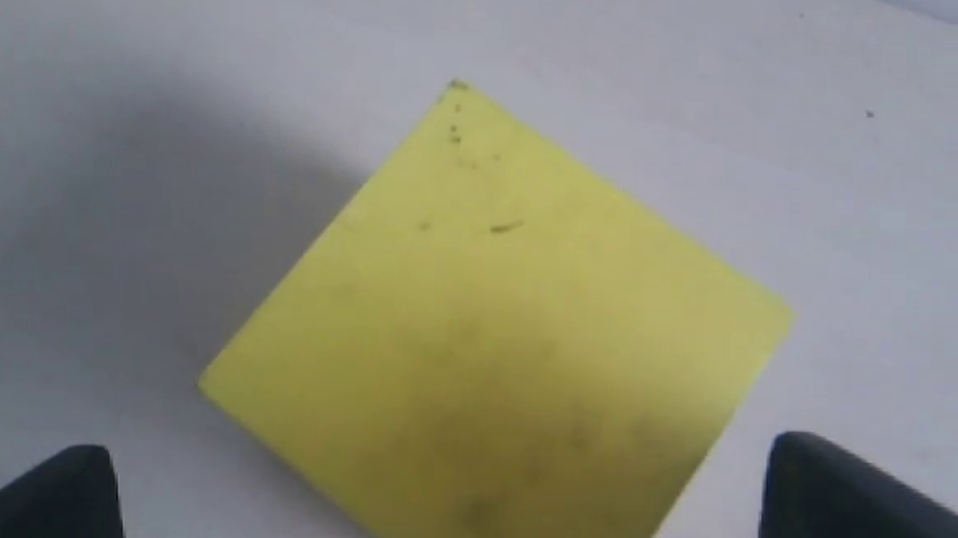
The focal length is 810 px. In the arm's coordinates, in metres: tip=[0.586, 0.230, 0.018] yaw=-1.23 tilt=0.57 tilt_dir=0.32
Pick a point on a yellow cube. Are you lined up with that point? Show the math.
Yellow cube: pixel (500, 363)
Going straight down, the gripper lands at: (441, 500)
Offset right in the image ≈ 0.007 m
Offset up in the image ≈ 0.019 m
Image right, in the arm's axes = (cos(yaw), sin(yaw)) = (cos(-1.23), sin(-1.23)) = (0.334, -0.942)
Image up, in the arm's axes = (-sin(yaw), cos(yaw)) = (0.942, 0.334)
Move = offset right * image right + offset up * image up = 0.007 * (0.334, -0.942) + 0.019 * (0.942, 0.334) = (0.020, 0.000) m
Target = tip + move = (0.586, 0.230) + (0.020, 0.000) = (0.606, 0.230) m
Distance to move = sqrt(0.020^2 + 0.000^2) = 0.02000 m
Lined up (within 0.02 m)? 0.02000 >= 0.02, so no
